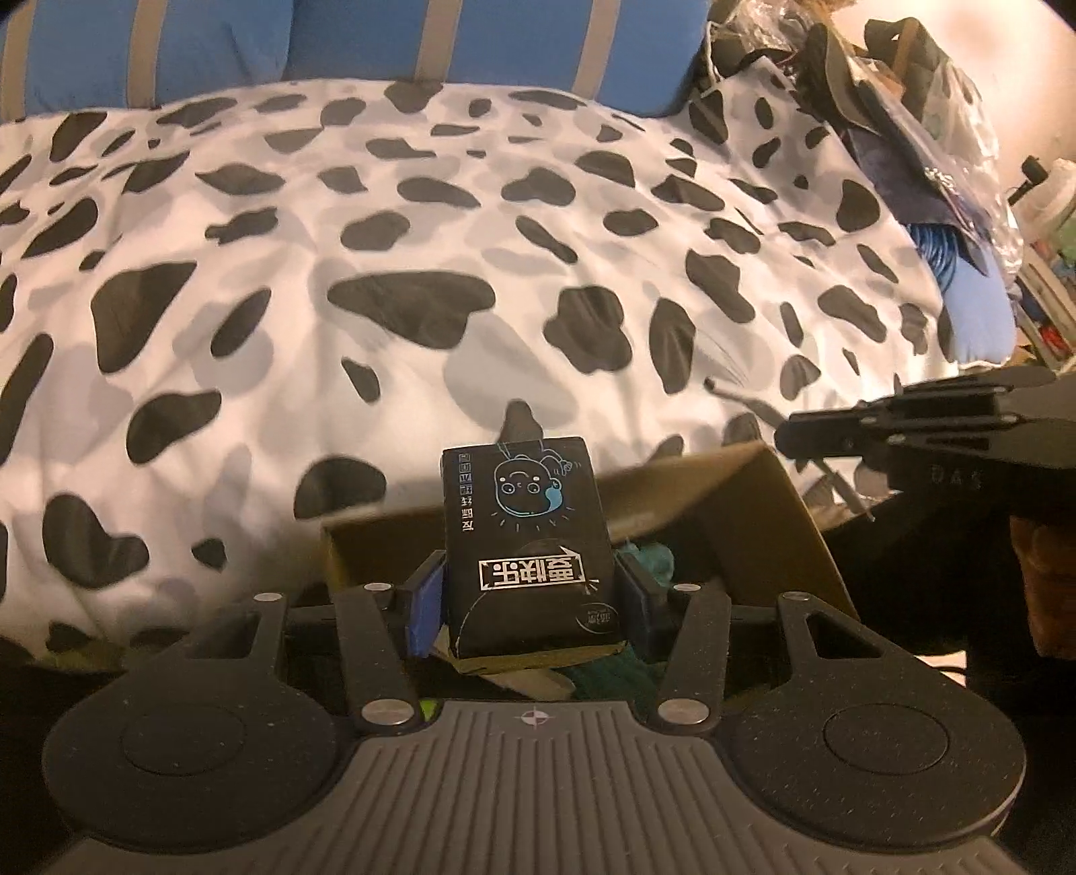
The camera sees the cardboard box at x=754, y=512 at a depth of 30.0cm.
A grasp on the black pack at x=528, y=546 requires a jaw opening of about 4.6cm.
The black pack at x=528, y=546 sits 13.6cm from the camera.
